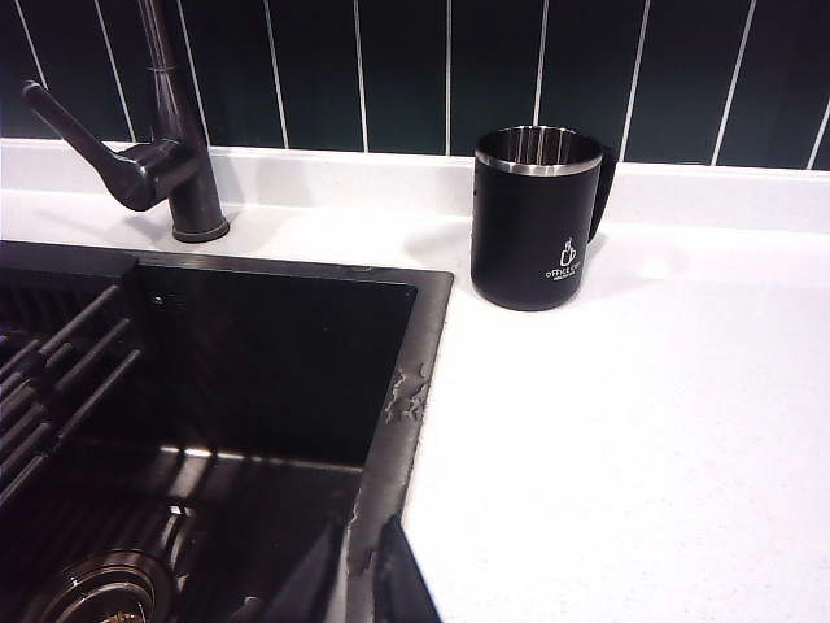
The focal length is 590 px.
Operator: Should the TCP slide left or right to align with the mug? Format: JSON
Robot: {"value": "right"}
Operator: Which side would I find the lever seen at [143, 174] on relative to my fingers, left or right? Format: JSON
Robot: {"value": "left"}
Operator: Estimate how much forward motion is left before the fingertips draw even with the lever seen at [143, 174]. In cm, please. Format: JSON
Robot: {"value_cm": 35.7}
